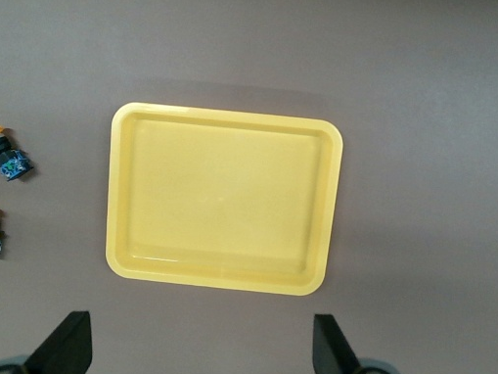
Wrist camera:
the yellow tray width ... 33.7 centimeters
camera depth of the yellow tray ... 58.5 centimeters
